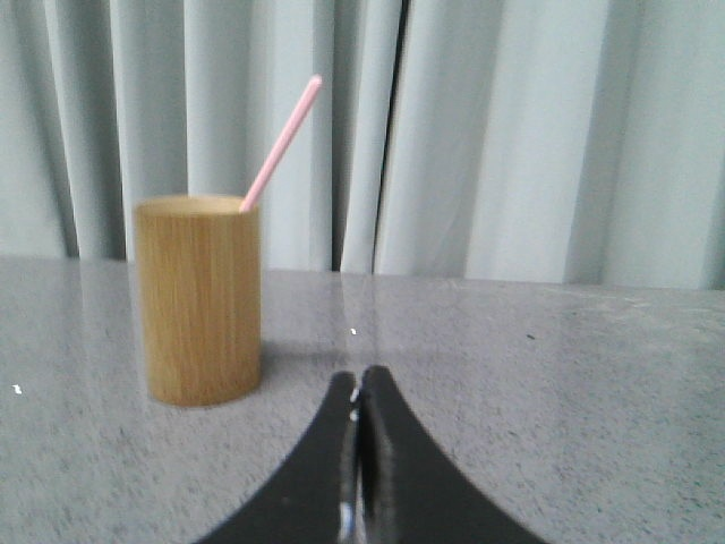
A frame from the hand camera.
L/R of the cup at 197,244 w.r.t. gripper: Left.
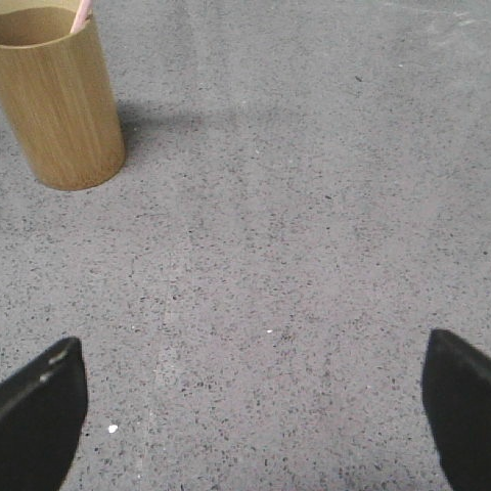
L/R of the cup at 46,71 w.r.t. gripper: Left.
